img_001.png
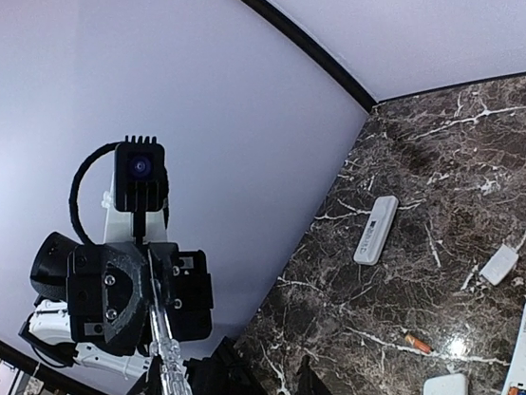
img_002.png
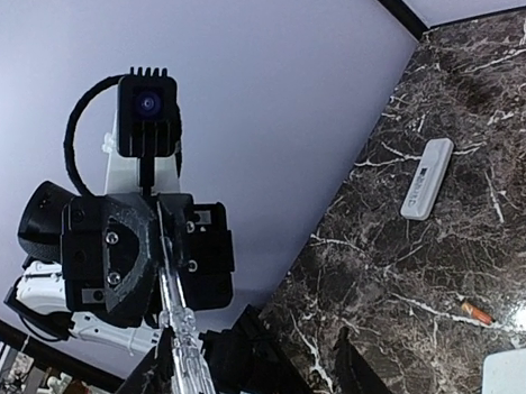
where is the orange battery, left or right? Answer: right
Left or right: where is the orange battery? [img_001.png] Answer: right
